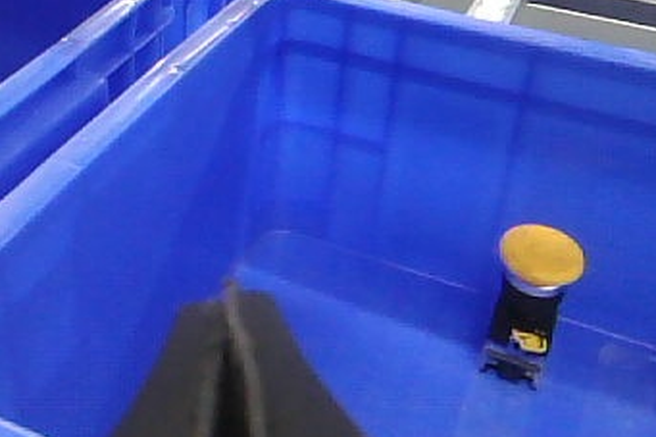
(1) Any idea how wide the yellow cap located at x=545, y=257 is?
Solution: 0.039 m.
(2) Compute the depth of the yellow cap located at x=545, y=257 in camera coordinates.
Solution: 0.443 m.
